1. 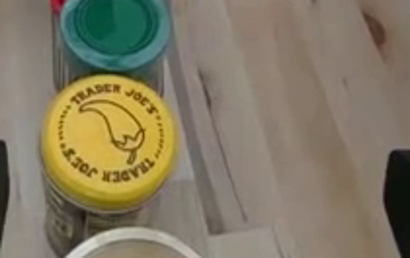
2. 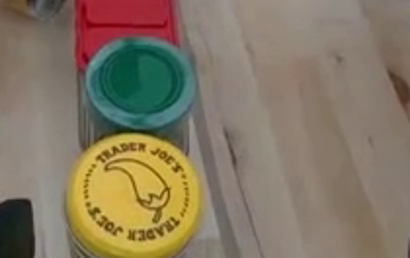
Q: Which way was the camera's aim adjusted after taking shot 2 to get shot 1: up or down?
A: down
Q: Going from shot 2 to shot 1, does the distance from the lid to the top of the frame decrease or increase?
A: decrease
